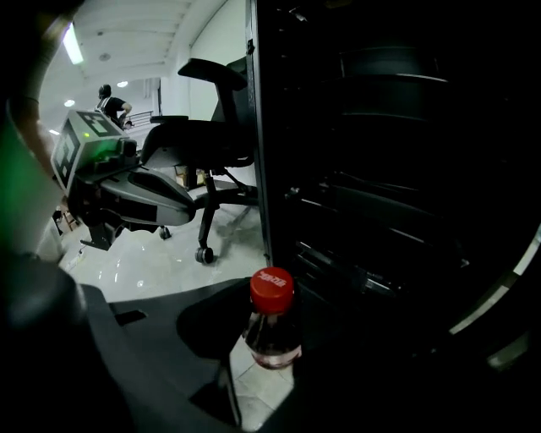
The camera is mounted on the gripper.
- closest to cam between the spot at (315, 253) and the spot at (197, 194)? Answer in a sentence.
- The nearer one is the spot at (315, 253).
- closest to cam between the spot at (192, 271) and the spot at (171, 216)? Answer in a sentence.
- The nearer one is the spot at (171, 216).
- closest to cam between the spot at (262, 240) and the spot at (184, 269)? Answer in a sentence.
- The nearer one is the spot at (184, 269).
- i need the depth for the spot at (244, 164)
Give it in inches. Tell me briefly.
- Around 28.5 inches.
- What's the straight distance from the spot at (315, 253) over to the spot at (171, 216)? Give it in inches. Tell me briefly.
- Approximately 10.2 inches.
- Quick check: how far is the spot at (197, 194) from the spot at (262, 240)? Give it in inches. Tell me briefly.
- Somewhere around 46.1 inches.
